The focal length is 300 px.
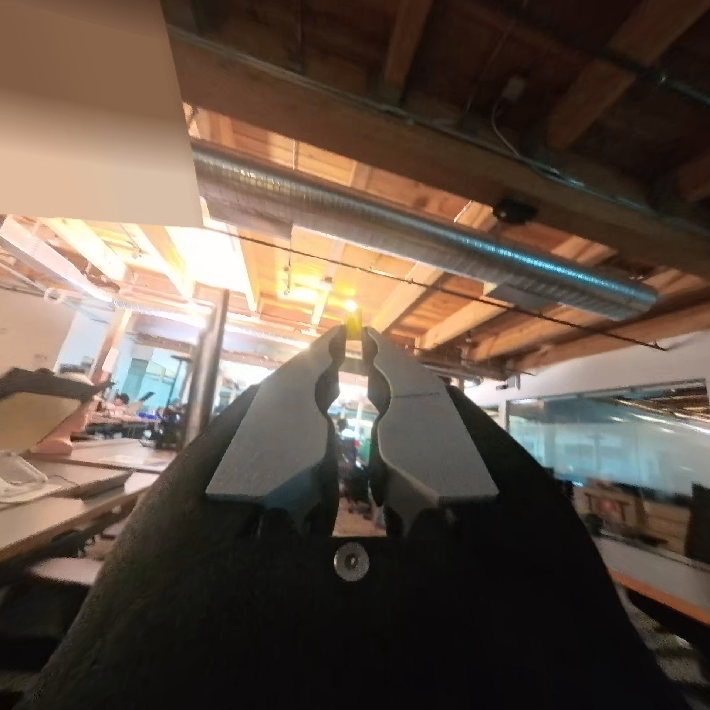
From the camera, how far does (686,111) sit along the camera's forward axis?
2.032 m

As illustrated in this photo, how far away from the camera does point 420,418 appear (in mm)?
84

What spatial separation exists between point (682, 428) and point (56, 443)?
21.808 feet

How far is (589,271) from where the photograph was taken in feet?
8.977

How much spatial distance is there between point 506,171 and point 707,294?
3814mm

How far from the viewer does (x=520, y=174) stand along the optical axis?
2.205 meters

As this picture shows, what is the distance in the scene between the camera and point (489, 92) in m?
2.120

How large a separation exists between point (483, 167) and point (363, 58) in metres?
1.109

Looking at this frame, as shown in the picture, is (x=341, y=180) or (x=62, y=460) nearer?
(x=62, y=460)

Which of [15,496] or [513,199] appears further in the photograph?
[513,199]

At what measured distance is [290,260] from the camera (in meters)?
4.636

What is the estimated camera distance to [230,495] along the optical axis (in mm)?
64

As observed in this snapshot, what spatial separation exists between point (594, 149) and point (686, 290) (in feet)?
6.968

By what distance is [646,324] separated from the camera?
4.568 metres

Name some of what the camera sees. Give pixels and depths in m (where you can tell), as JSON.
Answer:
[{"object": "metal duct", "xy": [442, 238], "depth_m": 2.457}, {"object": "small yellow brick", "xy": [354, 326], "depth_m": 0.134}, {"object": "wooden ceiling", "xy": [347, 180]}, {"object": "table", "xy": [57, 511], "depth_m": 0.818}]

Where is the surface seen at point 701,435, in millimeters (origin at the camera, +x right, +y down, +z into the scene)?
(4603, 1064, 3959)

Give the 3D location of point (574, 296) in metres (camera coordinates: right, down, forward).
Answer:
(2.105, -0.563, 2.862)

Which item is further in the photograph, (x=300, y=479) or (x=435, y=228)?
(x=435, y=228)
